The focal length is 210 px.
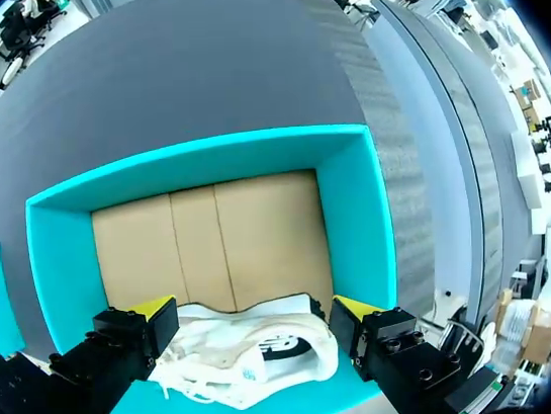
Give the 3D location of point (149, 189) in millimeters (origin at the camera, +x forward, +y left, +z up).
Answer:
(229, 154, 23)

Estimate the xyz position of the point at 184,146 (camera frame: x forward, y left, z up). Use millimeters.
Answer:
(148, 68, 47)

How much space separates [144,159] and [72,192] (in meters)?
0.100

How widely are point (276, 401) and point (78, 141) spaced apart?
514 mm

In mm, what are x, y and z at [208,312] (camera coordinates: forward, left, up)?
(249, 87, -139)

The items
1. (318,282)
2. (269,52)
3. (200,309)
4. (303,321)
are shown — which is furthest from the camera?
(269,52)

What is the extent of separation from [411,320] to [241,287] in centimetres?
24.0

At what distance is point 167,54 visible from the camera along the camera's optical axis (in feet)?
0.961

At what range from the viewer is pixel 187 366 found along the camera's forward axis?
0.158m

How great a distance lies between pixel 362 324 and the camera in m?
0.073

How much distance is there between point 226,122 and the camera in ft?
0.973

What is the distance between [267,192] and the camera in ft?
0.955

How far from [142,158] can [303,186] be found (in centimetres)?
21.5

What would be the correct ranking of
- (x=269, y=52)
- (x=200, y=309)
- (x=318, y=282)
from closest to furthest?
1. (x=200, y=309)
2. (x=318, y=282)
3. (x=269, y=52)

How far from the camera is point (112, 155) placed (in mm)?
261

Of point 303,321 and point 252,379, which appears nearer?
point 252,379

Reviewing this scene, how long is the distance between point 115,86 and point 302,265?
45.8 centimetres

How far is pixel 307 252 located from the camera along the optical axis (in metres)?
0.292

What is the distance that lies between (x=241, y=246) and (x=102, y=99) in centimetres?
37.6

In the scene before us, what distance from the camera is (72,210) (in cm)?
19.2

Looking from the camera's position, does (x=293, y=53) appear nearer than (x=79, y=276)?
No

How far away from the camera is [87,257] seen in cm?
21.3

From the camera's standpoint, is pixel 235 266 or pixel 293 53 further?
pixel 293 53
